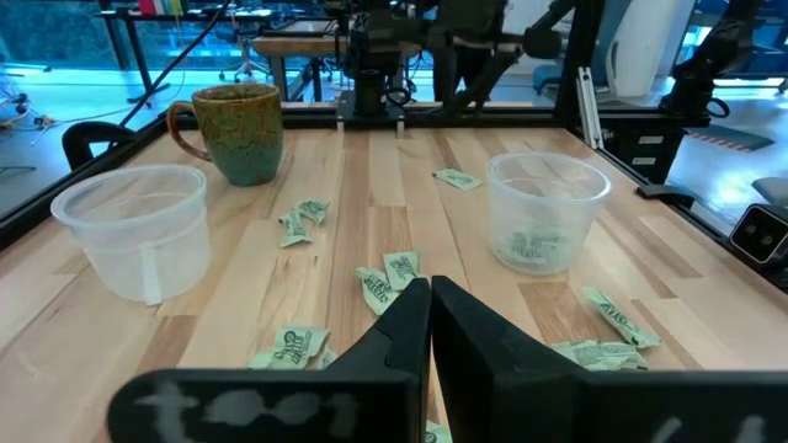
How far forward, along the gripper's axis, is the light green packet at pixel (635, 336) from the tips of the jaws?
Answer: Approx. 16.3 centimeters.
What translation, sideways and vertical only, points the jaws at the light green packet at pixel (635, 336)?
Answer: Right 17.5 centimeters, down 13.0 centimeters.
Compute the distance from the fingertips to the cup at pixel (237, 110).
Answer: Approx. 44.3 centimeters.
